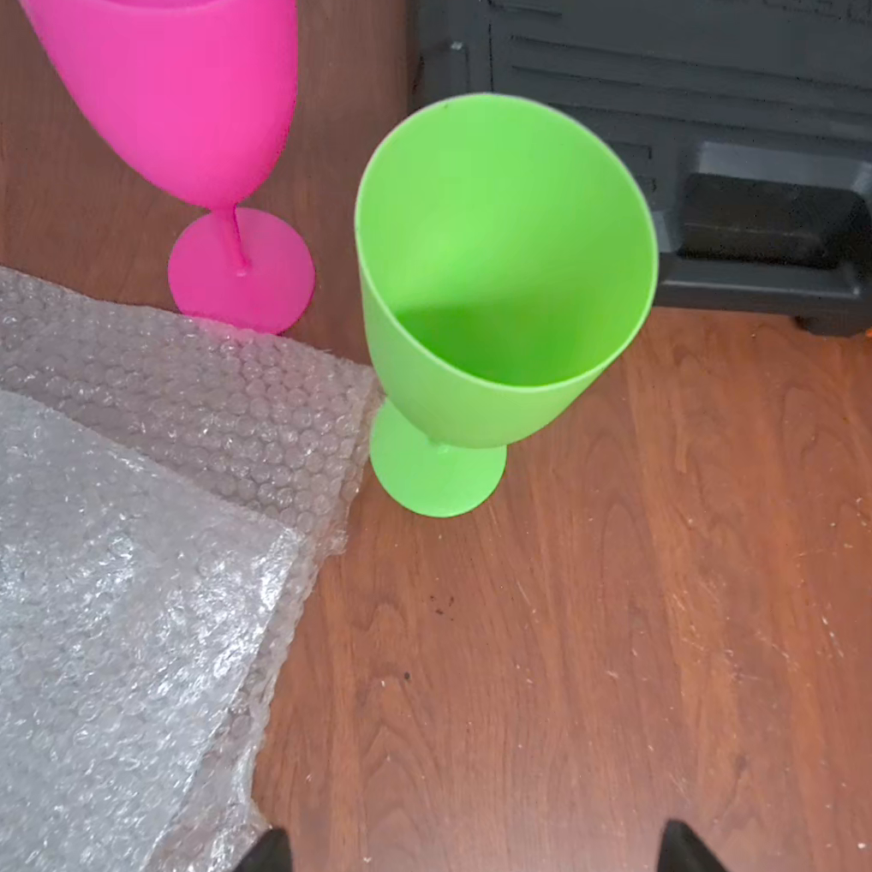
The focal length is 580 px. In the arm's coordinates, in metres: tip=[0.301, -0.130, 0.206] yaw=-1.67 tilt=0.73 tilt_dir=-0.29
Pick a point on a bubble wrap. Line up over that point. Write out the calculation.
Bubble wrap: at (245, 411)
Going straight down, the gripper lands at: (417, 723)
Error right in the picture ≈ -0.089 m
Error up in the picture ≈ 0.141 m
Picture right, in the arm's axes = (cos(yaw), sin(yaw)) = (cos(-1.67), sin(-1.67)) = (-0.099, -0.995)
Picture up, in the arm's axes = (-sin(yaw), cos(yaw)) = (0.995, -0.099)
Move = error right × picture right + error up × picture up = -0.089 × (-0.099, -0.995) + 0.141 × (0.995, -0.099) = (0.149, 0.075) m
Goal = tip + move = (0.301, -0.130) + (0.149, 0.075) = (0.450, -0.055) m
Distance to move = √(0.149² + 0.075²) = 0.167 m
Lined up before the move (within 0.02 m)? 0.167 ≥ 0.02, so no
